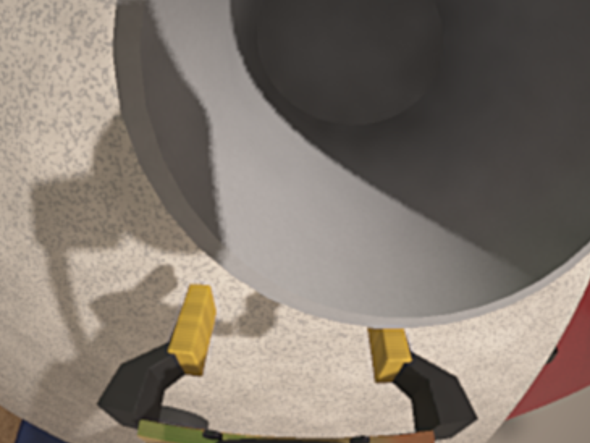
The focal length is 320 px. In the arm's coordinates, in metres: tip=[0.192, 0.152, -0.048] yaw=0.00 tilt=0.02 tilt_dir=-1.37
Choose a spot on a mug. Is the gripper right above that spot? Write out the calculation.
Mug: at (391, 57)
Where the gripper would land: (293, 232)
Gap right in the picture ≈ 0.032 m
Gap up in the picture ≈ 0.085 m
Picture right, in the arm's axes = (cos(yaw), sin(yaw)) = (cos(0.00), sin(0.00)) = (1.000, 0.000)
Picture up, in the arm's axes = (-sin(yaw), cos(yaw)) = (0.000, 1.000)
Move = gap right × picture right + gap up × picture up = 0.032 × (1.000, 0.000) + 0.085 × (0.000, 1.000) = (0.032, 0.085) m
Goal = tip + move = (0.192, 0.152) + (0.032, 0.085) = (0.224, 0.237) m
Distance to move = √(0.032² + 0.085²) = 0.091 m
Lined up (within 0.02 m)? 0.091 ≥ 0.02, so no
